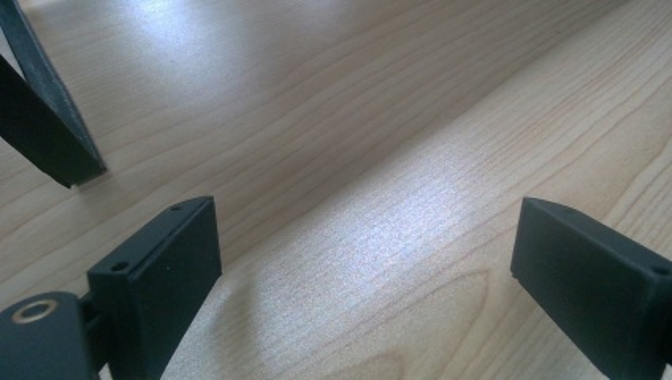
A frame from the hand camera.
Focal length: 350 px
Point 116,138 lies at roughly 14.8 centimetres from the camera.
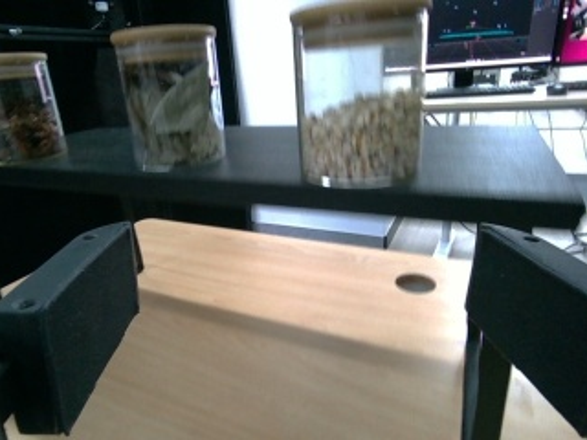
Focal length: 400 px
Point 61,87 lies at roughly 135.3 centimetres from the camera.
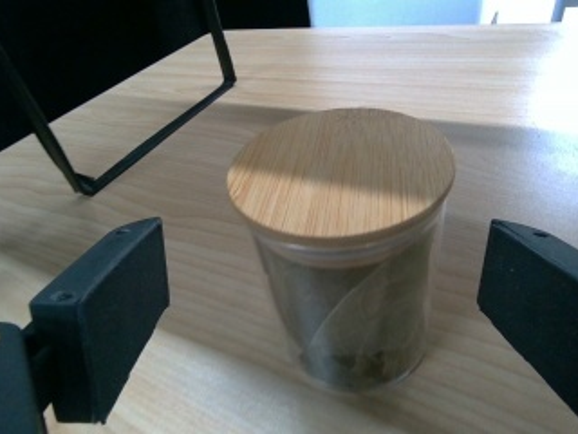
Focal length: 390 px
Point 102,22 lies at roughly 118.8 centimetres from the camera.
